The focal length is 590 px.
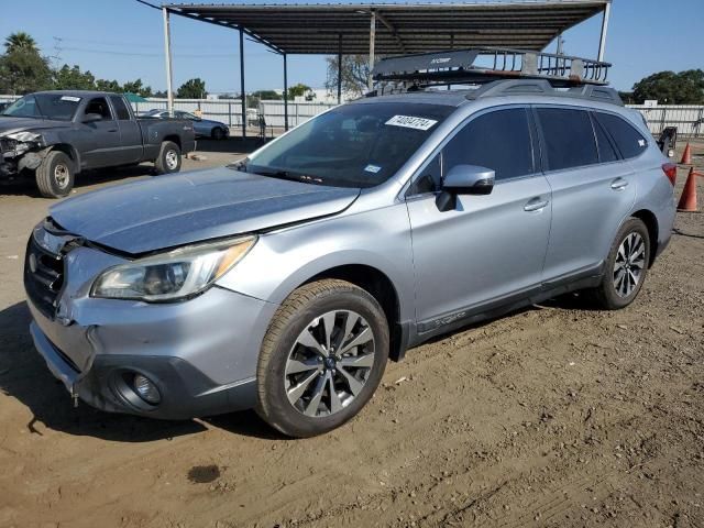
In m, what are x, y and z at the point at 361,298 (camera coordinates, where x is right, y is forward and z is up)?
(0.05, 3.06, -0.18)

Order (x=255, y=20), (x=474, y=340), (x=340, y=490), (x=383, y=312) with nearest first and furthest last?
(x=340, y=490) → (x=383, y=312) → (x=474, y=340) → (x=255, y=20)

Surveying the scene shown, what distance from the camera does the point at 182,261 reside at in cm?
257

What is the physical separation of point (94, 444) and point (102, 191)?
149cm

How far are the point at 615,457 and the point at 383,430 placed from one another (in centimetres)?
118

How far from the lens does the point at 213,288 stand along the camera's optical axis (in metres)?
2.57

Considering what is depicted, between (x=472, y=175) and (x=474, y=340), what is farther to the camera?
(x=474, y=340)

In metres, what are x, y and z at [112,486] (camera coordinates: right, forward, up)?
(-1.08, 2.68, -1.01)

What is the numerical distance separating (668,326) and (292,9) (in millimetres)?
17589

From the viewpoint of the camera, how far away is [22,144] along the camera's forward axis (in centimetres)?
977

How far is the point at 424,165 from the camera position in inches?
133

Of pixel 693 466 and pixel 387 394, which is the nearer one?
pixel 693 466

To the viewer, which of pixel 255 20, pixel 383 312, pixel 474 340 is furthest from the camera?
pixel 255 20

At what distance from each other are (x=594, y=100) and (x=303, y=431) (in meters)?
3.57

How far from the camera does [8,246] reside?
6922mm

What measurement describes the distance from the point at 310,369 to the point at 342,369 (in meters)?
0.20

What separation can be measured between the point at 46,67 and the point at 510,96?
7122 centimetres

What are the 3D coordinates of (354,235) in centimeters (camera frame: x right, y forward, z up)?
(1, 302, 14)

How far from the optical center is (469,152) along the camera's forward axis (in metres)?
3.65

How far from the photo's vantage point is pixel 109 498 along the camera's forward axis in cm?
260

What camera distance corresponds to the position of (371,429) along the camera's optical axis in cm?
320

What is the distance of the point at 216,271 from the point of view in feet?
8.51
